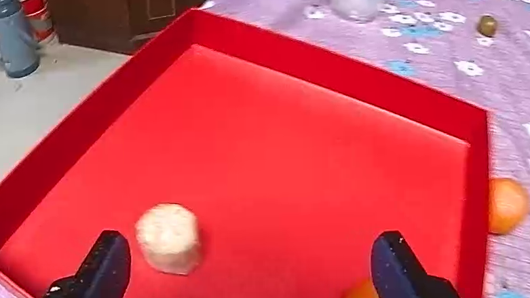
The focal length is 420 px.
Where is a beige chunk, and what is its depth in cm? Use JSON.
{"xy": [168, 237], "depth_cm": 18.4}
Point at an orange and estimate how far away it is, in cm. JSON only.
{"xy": [511, 203], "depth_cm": 21.1}
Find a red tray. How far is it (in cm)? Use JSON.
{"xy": [296, 151], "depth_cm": 26.0}
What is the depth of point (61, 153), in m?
0.22
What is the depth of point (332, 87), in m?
0.30
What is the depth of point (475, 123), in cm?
26.4
